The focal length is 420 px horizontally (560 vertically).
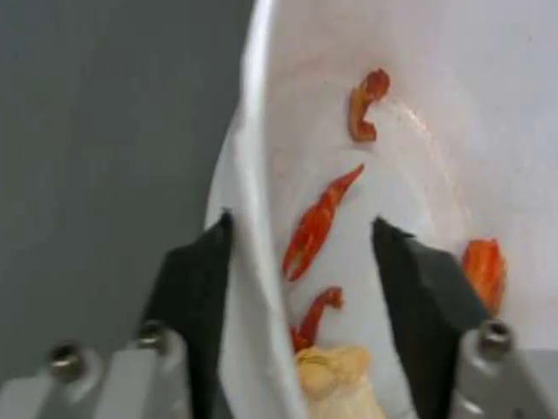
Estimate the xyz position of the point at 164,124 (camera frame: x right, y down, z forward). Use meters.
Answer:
(-0.056, -0.031, 0.203)

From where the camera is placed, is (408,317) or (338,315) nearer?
(408,317)

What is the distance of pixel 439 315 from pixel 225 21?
7.03 inches

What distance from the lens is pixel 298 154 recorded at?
0.750 ft

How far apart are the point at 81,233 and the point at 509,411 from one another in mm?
163

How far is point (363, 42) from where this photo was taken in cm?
23.6

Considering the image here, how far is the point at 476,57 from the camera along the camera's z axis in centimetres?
23.5

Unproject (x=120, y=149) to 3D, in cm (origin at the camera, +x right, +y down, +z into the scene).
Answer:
(-7.3, -2.0, 19.1)

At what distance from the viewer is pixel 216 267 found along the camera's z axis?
0.108 metres

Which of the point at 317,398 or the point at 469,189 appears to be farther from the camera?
the point at 469,189

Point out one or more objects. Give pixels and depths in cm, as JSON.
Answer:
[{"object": "white bowl", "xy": [547, 198], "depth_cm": 23.4}]

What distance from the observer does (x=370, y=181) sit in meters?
0.247

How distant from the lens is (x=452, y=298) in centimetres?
9.7

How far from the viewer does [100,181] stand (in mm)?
183

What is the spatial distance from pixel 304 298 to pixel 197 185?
0.070 meters

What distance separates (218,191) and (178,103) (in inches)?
1.55

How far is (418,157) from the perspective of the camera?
259 mm

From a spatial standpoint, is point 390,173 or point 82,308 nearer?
point 82,308
